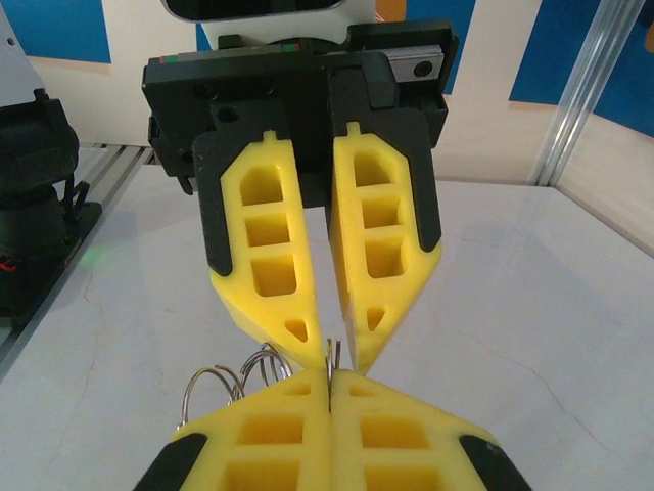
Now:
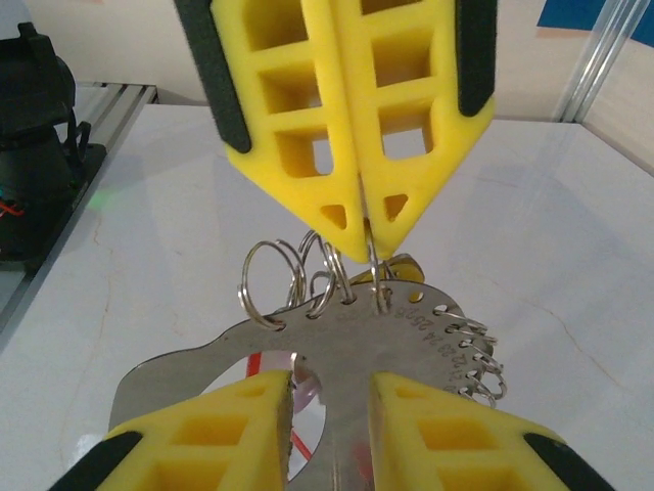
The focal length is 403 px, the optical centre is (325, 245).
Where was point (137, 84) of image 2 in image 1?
[135, 145]
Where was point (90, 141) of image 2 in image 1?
[87, 200]
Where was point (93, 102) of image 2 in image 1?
[92, 162]
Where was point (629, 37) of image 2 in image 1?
[592, 112]
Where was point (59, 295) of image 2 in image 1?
[45, 352]
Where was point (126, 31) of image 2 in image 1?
[128, 98]
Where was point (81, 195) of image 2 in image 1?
[74, 252]
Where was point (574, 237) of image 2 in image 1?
[553, 296]
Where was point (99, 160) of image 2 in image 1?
[94, 217]
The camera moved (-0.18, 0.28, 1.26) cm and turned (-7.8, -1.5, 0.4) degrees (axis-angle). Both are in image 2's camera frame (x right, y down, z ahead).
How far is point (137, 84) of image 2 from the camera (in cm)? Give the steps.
In image 1: (135, 145)
Lens distortion: small
Corrected for the turn = (135, 145) rotated by (7.8, 1.5, -0.4) degrees = (139, 87)
Parallax in y = 87 - 84 = 3 px, too small to triangulate
Estimated depth ≈ 62.6 cm
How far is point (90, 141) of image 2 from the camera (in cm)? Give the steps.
In image 1: (87, 200)
Lens distortion: small
Corrected for the turn = (87, 200) rotated by (7.8, 1.5, -0.4) degrees = (95, 146)
Parallax in x = 95 - 90 = 5 px, too small to triangulate
Estimated depth ≈ 47.9 cm
